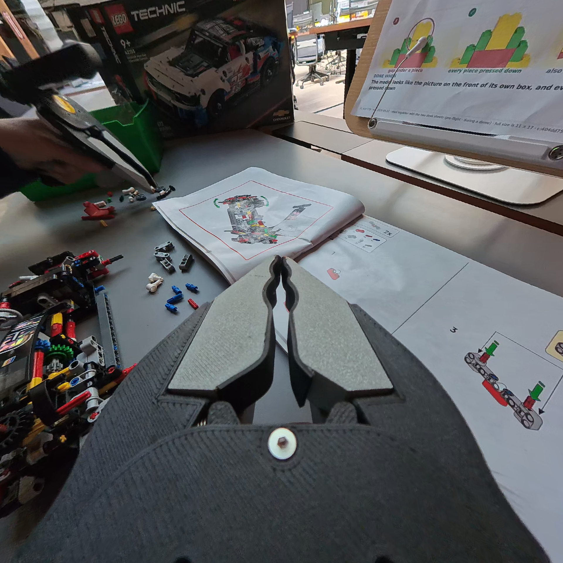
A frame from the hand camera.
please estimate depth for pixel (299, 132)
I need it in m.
0.576
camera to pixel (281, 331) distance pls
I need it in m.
0.199
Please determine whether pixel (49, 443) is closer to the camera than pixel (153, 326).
yep
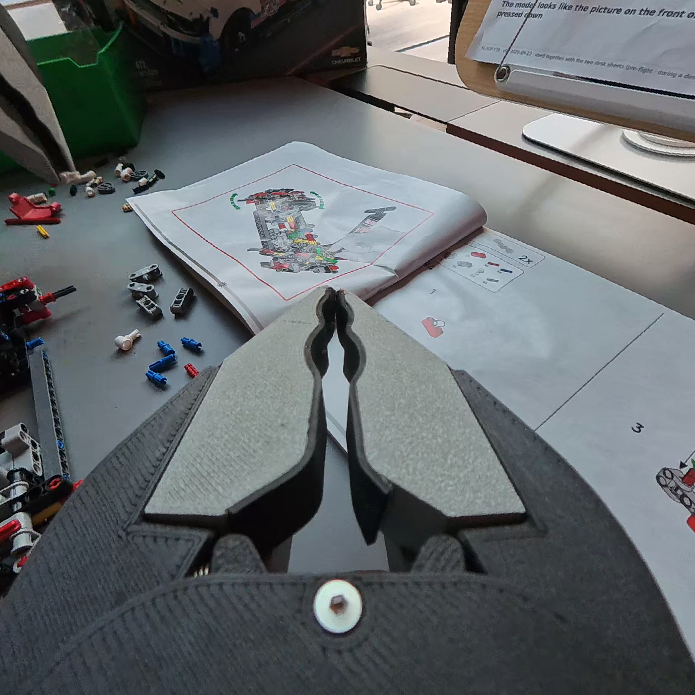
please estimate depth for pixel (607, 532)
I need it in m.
0.065
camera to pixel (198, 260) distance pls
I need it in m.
0.276
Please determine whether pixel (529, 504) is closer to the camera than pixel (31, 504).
yep
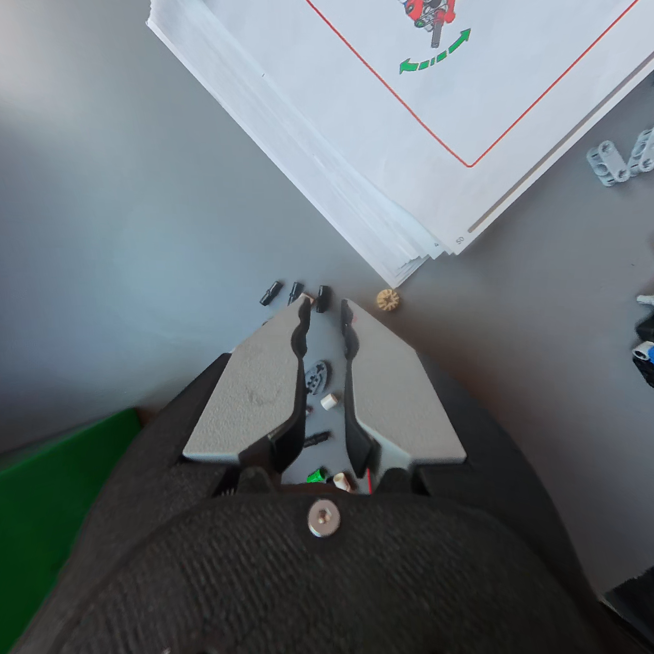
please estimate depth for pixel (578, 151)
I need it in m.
0.147
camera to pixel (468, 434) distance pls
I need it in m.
0.068
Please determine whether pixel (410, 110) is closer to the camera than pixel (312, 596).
nope
